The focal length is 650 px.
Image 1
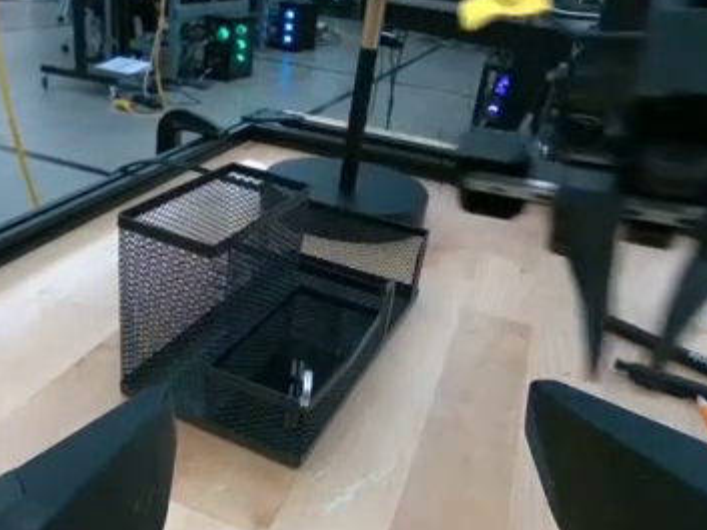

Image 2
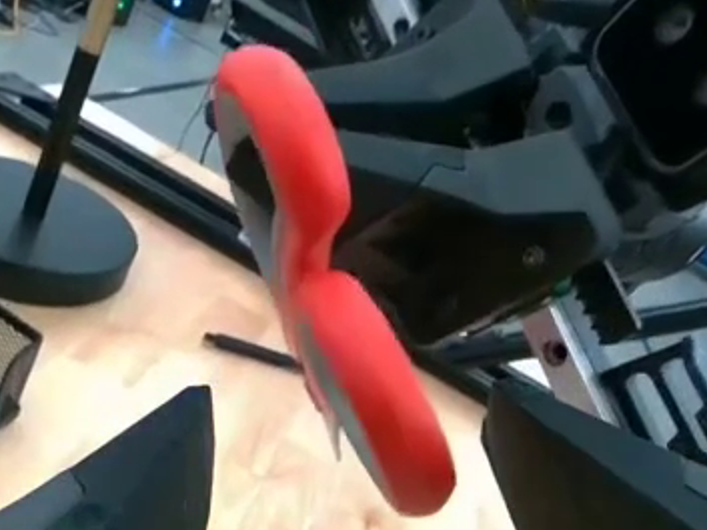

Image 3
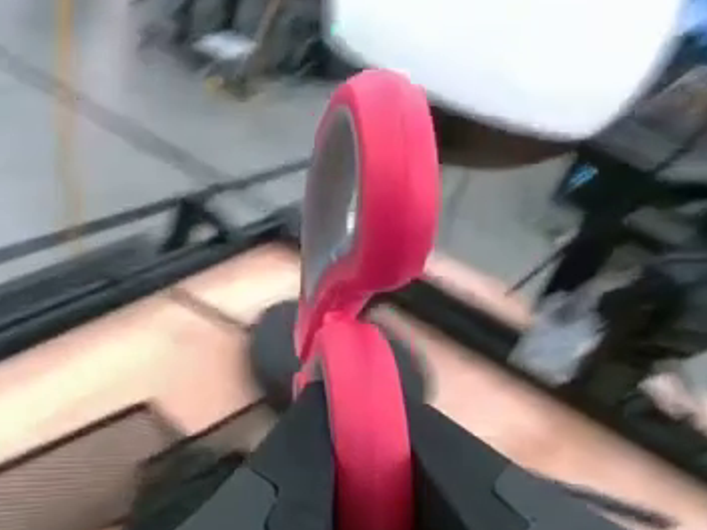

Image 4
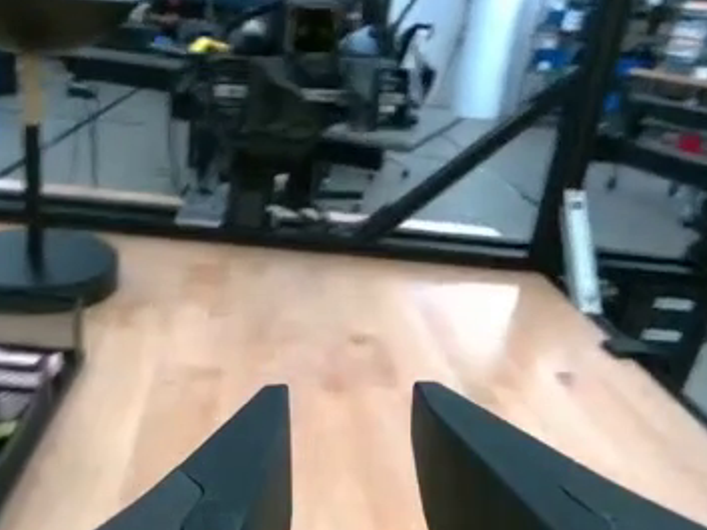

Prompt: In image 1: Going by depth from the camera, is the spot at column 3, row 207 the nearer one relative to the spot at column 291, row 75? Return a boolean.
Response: true

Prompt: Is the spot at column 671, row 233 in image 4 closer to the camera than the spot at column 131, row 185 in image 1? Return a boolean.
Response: false

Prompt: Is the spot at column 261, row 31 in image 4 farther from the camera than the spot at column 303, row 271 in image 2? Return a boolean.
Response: true

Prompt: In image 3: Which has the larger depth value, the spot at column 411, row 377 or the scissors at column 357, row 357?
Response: spot at column 411, row 377

